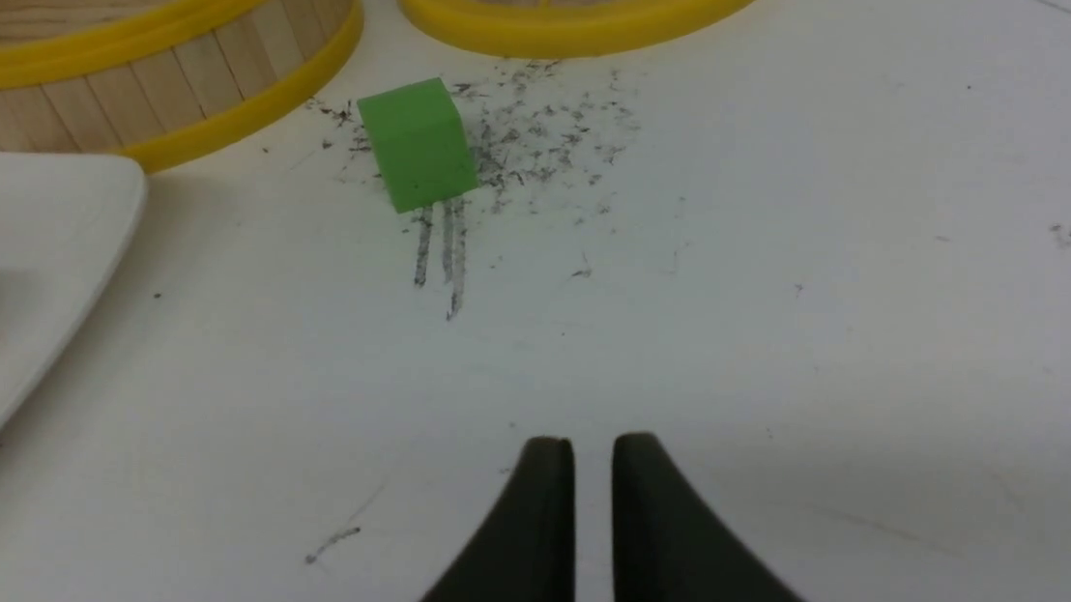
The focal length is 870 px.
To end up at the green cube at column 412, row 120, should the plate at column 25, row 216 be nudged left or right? right
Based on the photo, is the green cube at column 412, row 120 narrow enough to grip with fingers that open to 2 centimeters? No.
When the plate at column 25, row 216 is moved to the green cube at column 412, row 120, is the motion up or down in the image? up
